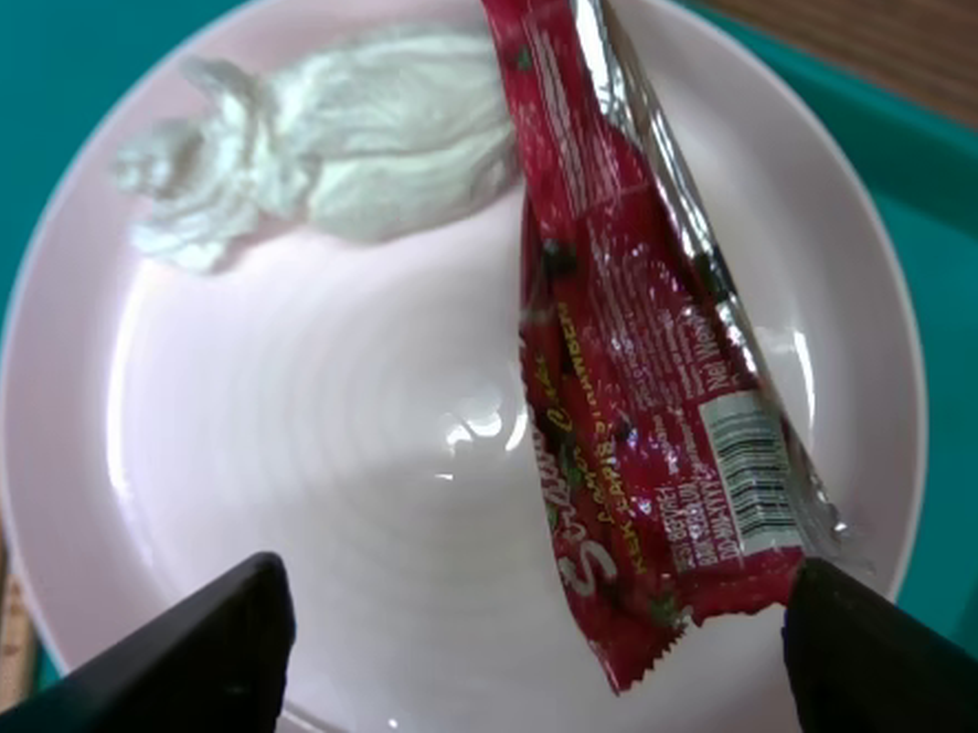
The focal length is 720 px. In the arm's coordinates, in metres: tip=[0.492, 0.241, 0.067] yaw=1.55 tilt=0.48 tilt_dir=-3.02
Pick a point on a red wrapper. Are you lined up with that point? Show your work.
Red wrapper: at (619, 425)
Where the gripper would land: (551, 522)
Gap right in the picture ≈ 0.013 m
Gap up in the picture ≈ 0.019 m
Picture right, in the arm's axes = (cos(yaw), sin(yaw)) = (cos(1.55), sin(1.55)) = (0.021, 1.000)
Picture up, in the arm's axes = (-sin(yaw), cos(yaw)) = (-1.000, 0.021)
Move = gap right · picture right + gap up · picture up = 0.013 · (0.021, 1.000) + 0.019 · (-1.000, 0.021) = (-0.019, 0.013) m
Goal = tip + move = (0.492, 0.241) + (-0.019, 0.013) = (0.473, 0.254) m
Length of the move = √((-0.019)² + 0.013²) = 0.023 m
Lined up (within 0.02 m)? 0.023 ≥ 0.02, so no
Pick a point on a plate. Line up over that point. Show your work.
Plate: at (279, 515)
Where the gripper would land: (551, 522)
Gap right in the picture ≈ -0.063 m
Gap up in the picture ≈ -0.003 m
Picture right, in the arm's axes = (cos(yaw), sin(yaw)) = (cos(1.55), sin(1.55)) = (0.021, 1.000)
Picture up, in the arm's axes = (-sin(yaw), cos(yaw)) = (-1.000, 0.021)
Move = gap right · picture right + gap up · picture up = -0.063 · (0.021, 1.000) + (-0.003) · (-1.000, 0.021) = (0.002, -0.063) m
Goal = tip + move = (0.492, 0.241) + (0.002, -0.063) = (0.494, 0.178) m
Length of the move = √(0.002² + (-0.063)²) = 0.063 m
Lined up before the move (within 0.02 m)? 0.063 ≥ 0.02, so no
